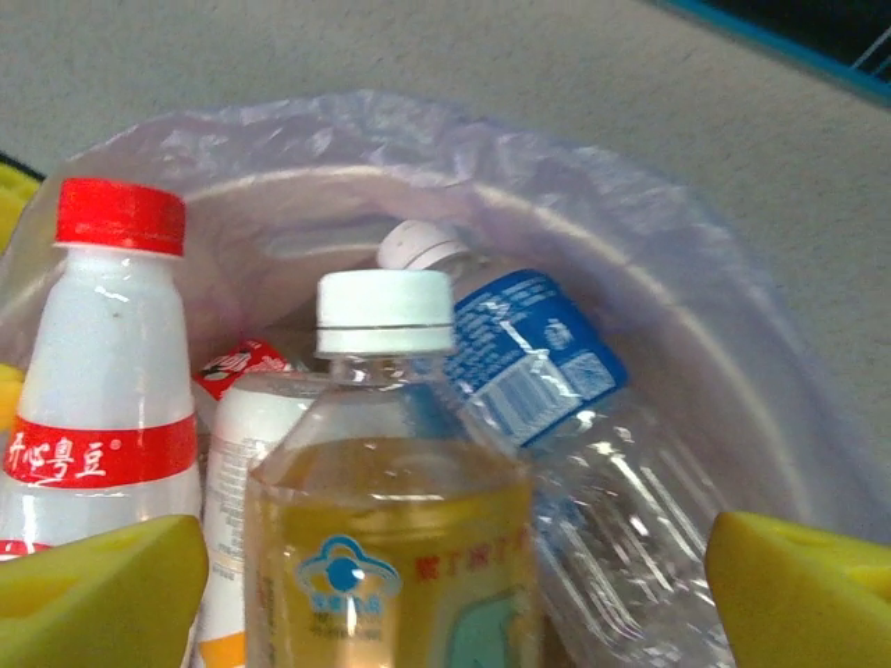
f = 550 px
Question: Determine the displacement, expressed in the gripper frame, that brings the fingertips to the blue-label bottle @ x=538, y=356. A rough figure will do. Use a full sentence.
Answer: The TCP reaches the blue-label bottle @ x=538, y=356 after a tool-frame translation of 23 mm right, 1 mm up and 65 mm forward.

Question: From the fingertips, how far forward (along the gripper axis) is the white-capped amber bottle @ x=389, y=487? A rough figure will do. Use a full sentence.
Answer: The gripper's remaining advance to be level with the white-capped amber bottle @ x=389, y=487 is 13 mm.

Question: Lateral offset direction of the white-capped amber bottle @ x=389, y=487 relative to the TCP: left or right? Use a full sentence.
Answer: Horizontally, the white-capped amber bottle @ x=389, y=487 is offset from the gripper to the left.

